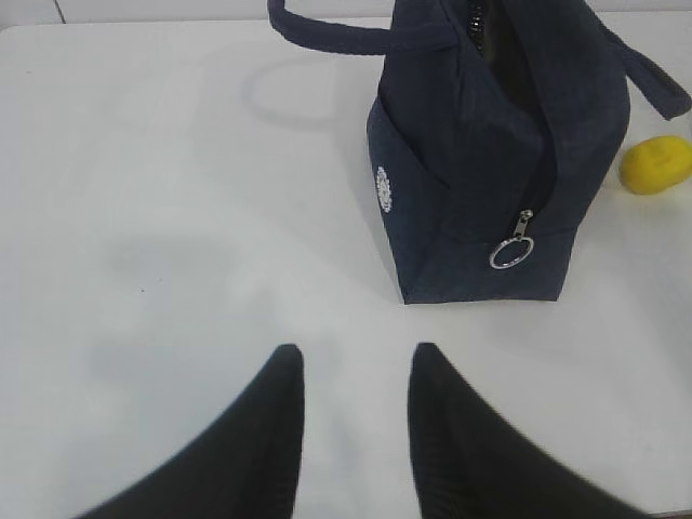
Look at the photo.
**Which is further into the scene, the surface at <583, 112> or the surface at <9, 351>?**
surface at <9, 351>

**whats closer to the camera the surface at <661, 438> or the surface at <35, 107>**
surface at <661, 438>

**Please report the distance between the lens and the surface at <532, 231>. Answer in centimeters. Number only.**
35.2

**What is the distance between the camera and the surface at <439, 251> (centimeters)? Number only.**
36.3

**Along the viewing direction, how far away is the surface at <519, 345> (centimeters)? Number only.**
40.3

